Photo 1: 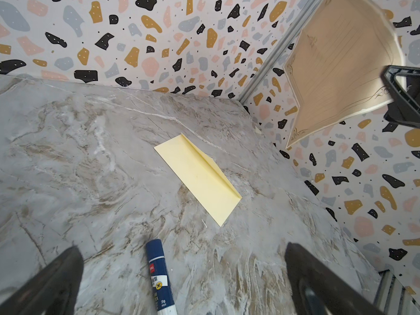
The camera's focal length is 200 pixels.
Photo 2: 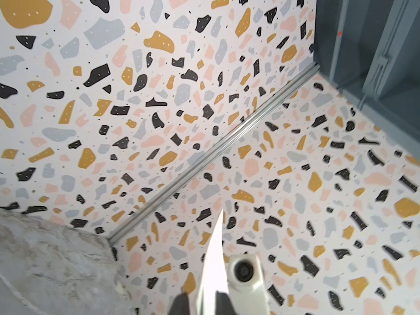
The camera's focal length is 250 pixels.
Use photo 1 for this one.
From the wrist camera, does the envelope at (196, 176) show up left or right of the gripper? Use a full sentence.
Relative to my fingers, the envelope at (196, 176) is on my right.
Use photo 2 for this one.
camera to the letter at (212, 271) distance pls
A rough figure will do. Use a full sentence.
The letter at (212, 271) is at a depth of 11 cm.
